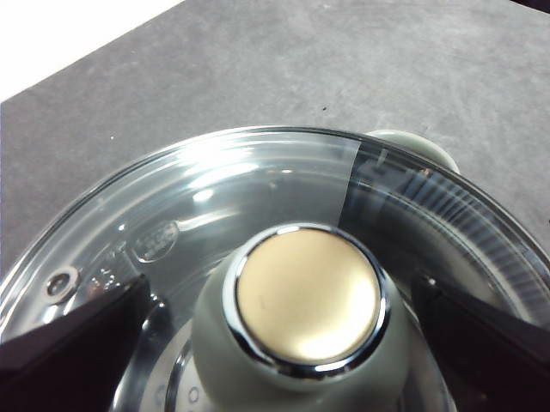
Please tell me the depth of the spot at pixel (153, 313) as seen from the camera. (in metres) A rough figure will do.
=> approximately 0.19 m
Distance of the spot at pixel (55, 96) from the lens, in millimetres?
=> approximately 448 mm
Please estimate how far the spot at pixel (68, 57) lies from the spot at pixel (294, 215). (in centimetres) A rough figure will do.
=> approximately 41 cm
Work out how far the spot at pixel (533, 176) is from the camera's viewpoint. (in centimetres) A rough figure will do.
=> approximately 39 cm
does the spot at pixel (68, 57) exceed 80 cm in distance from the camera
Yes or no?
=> no
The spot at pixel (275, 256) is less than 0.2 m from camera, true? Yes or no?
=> yes
